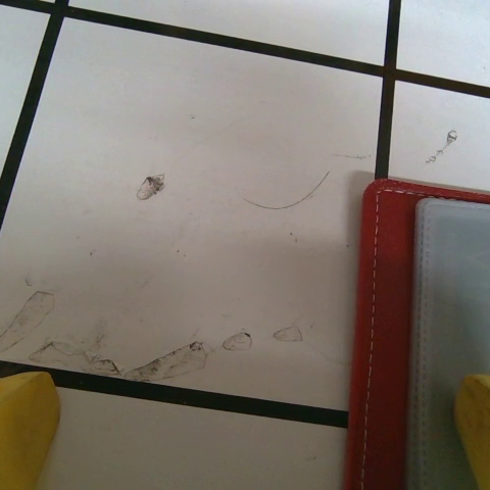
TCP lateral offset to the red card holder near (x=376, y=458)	right by 2.9 centimeters
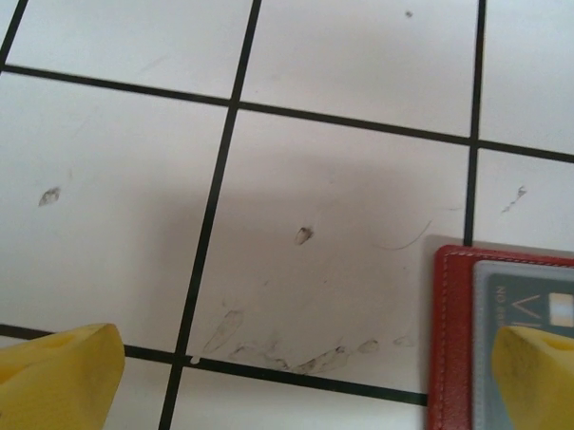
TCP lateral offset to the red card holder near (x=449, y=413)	right by 4.9 centimeters
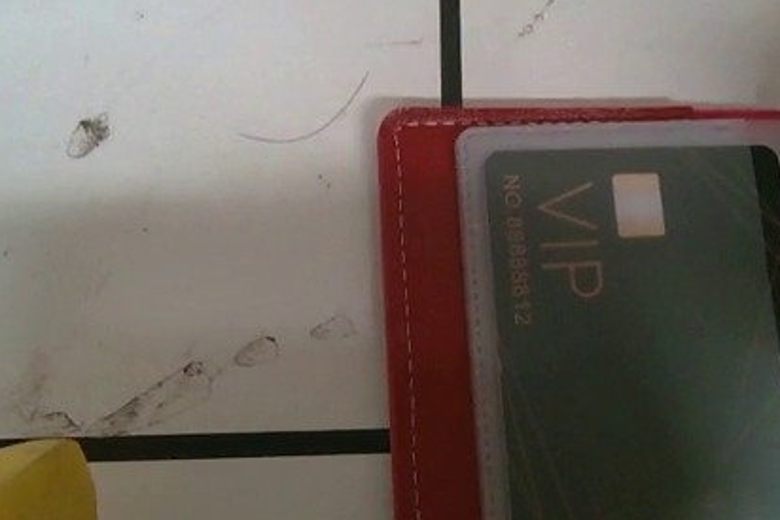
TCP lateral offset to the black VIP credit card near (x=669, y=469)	right by 3.4 centimeters
